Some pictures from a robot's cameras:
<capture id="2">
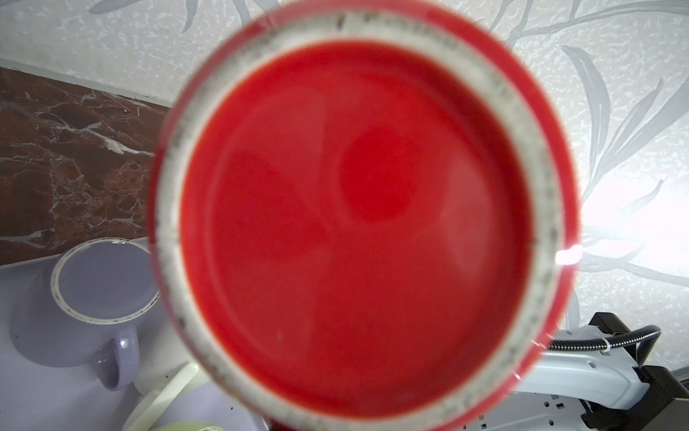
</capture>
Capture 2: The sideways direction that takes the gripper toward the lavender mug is left.
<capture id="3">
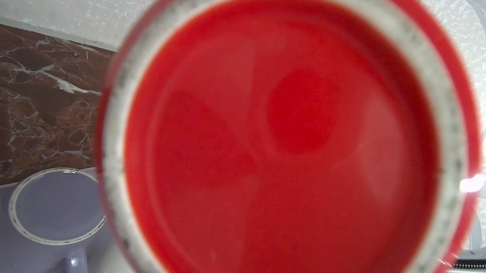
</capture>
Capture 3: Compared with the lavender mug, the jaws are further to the right in the image.
